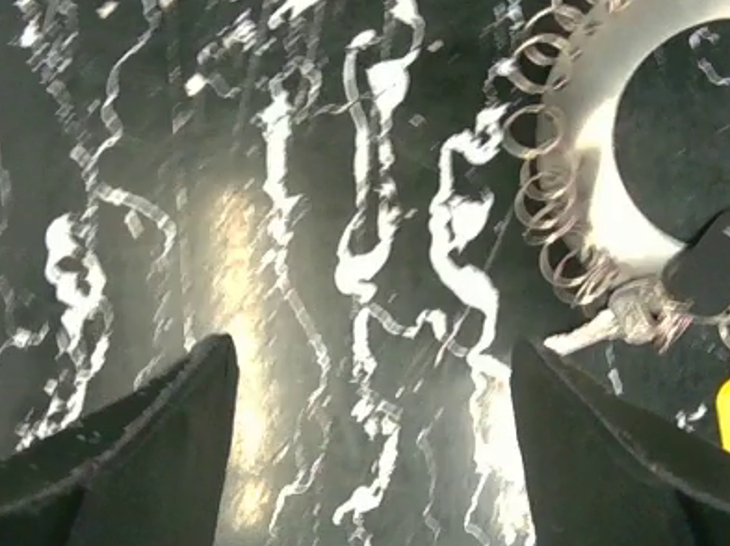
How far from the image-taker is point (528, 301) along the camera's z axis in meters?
0.29

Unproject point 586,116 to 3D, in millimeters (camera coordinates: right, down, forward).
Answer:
(83, -59, 271)

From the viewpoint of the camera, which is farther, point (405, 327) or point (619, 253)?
point (405, 327)

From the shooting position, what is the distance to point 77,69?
305 mm

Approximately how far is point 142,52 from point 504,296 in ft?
0.58

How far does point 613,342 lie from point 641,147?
76 mm

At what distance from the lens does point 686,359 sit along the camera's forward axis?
28.2 cm

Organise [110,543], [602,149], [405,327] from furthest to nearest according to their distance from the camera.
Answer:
[405,327]
[602,149]
[110,543]

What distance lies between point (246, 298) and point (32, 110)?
0.401 ft

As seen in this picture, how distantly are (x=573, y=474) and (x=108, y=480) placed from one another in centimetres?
6.3

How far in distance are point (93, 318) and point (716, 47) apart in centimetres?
27.6

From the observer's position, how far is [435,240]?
0.29 meters

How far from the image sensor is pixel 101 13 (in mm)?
299

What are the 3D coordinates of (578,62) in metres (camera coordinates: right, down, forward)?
(0.080, -0.079, 0.269)

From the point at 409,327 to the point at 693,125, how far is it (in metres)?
0.13

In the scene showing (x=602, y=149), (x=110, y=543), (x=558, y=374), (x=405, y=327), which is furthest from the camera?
(x=405, y=327)

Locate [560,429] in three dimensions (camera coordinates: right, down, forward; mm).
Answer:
(30, 24, 112)

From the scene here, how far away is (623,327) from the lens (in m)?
0.28

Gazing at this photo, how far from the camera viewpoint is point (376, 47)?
0.28 m

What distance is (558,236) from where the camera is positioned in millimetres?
281

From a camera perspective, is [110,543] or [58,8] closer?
[110,543]

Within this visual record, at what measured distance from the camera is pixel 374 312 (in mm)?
300
